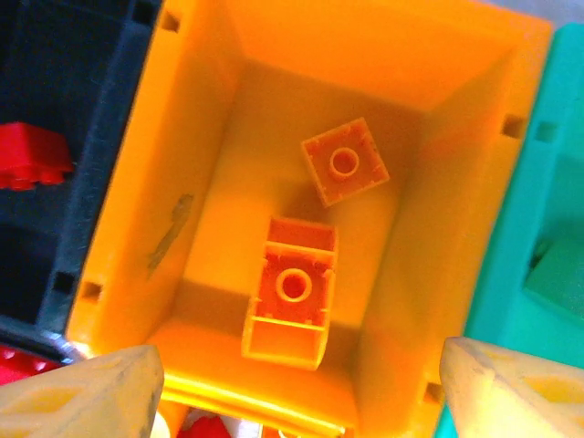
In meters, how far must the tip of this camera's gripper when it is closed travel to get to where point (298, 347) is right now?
0.057

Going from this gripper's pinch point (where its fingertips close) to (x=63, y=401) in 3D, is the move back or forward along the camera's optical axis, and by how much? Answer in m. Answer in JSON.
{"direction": "back", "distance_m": 0.021}

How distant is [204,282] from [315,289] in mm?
68

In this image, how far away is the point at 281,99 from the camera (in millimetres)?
183

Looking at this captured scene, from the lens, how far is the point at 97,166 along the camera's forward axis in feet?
0.367

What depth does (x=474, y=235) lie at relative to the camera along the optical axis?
113 millimetres

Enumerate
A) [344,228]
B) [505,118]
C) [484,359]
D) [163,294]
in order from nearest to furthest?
[484,359] < [505,118] < [163,294] < [344,228]

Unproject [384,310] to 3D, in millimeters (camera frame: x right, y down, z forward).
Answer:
(41, 41, 161)

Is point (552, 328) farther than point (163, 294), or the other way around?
point (552, 328)

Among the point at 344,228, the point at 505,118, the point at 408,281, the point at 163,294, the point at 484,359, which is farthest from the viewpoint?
the point at 344,228

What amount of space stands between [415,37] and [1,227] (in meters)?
0.220

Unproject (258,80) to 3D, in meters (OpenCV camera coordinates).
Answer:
(-0.018, -0.071, 0.182)

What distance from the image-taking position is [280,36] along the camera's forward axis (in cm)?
14.8

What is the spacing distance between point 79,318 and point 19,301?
0.087 m

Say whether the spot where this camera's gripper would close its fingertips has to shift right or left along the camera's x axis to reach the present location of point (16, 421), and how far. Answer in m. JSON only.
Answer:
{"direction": "left", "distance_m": 0.049}

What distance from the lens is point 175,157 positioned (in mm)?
129

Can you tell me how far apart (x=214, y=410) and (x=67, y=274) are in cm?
8.9

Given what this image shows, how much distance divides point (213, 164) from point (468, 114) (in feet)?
0.384

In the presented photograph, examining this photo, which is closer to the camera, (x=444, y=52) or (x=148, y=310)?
(x=444, y=52)

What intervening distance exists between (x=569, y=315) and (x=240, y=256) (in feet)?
0.561

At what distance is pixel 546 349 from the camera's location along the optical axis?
189 mm

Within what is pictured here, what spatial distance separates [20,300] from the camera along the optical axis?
171 millimetres

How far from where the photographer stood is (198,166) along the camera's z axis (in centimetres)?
15.7

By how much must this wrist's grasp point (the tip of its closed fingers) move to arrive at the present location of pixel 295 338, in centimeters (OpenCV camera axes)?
(-0.2, 1.3, 5.6)

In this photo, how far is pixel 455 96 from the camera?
148 mm

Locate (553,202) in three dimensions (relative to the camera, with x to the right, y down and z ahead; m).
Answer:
(0.137, -0.009, 0.186)

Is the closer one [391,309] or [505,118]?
[505,118]
